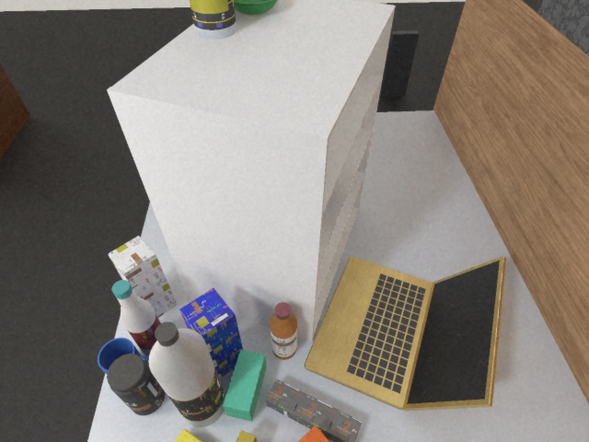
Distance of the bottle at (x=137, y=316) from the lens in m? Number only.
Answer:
0.733
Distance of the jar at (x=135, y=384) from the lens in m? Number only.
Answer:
0.670
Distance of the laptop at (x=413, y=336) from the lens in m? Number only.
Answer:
0.864
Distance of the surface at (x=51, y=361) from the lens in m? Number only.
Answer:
1.701
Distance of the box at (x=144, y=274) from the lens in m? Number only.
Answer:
0.792
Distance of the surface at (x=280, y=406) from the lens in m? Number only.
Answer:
0.743
